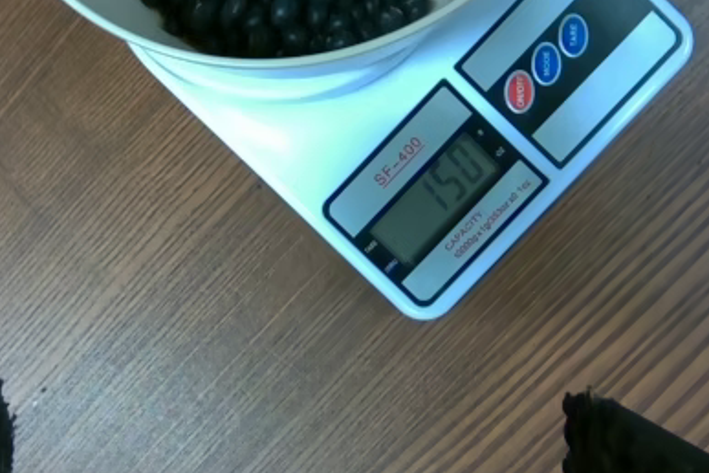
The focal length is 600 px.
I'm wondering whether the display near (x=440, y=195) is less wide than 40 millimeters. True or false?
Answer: True.
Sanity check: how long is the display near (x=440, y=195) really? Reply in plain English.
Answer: The physical length of the display near (x=440, y=195) comes to roughly 51 millimeters.
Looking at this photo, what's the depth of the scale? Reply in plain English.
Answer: From where the picture was taken, the scale is about 223 millimeters away.
